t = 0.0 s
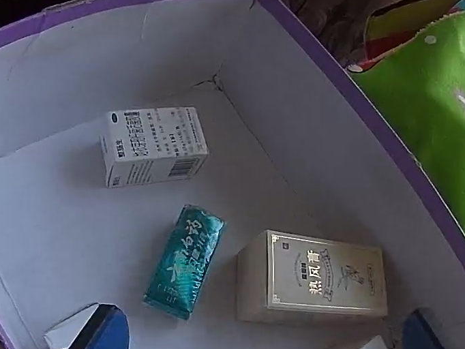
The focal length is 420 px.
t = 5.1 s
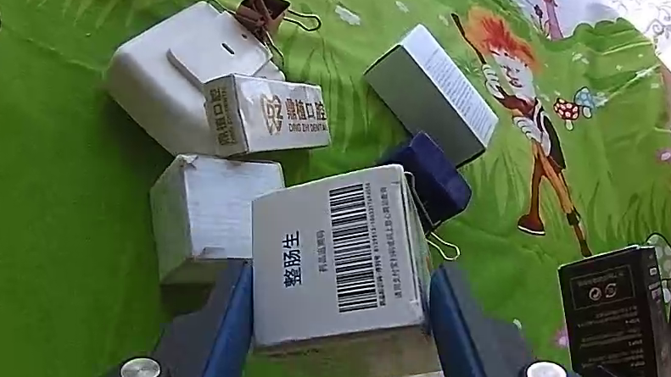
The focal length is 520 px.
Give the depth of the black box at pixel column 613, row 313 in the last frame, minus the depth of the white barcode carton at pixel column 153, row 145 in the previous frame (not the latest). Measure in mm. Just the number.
-90
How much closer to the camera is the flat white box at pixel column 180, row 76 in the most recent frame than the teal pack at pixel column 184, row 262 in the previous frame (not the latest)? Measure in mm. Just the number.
53
